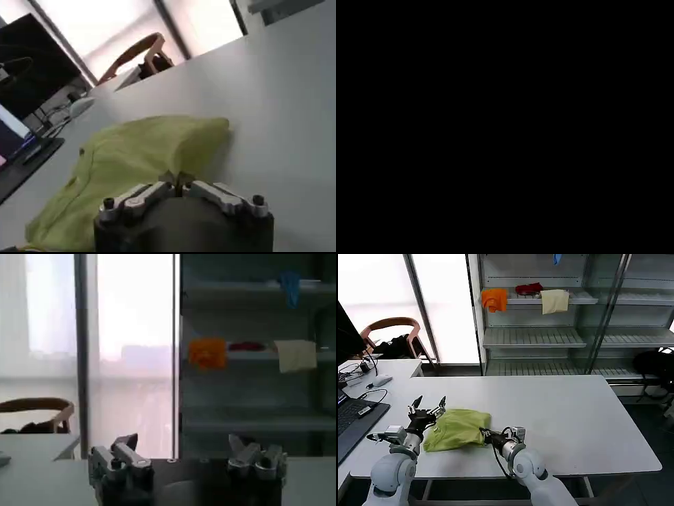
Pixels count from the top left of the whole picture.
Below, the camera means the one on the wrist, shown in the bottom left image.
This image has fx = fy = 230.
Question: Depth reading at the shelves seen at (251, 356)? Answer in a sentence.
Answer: From the look of it, the shelves seen at (251, 356) are 1.13 metres from the camera.

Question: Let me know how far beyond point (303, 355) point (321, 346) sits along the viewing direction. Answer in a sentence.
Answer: The depth of point (321, 346) exceeds that of point (303, 355) by 0.36 metres.

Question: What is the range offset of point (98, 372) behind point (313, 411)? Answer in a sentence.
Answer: Compared with point (313, 411), point (98, 372) is farther from the lens by 0.35 metres.

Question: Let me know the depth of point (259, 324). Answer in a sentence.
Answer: Relative to the camera, point (259, 324) sits at a depth of 1.49 metres.

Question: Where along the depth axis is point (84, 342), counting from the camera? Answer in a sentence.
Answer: Looking through the camera, point (84, 342) is about 1.69 metres away.

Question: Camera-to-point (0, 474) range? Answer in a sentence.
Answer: Seen from the camera, point (0, 474) lies at a depth of 0.51 metres.

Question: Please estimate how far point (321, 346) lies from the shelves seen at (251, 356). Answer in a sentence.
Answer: In the real scene, point (321, 346) and the shelves seen at (251, 356) are separated by 0.69 metres, point to point.

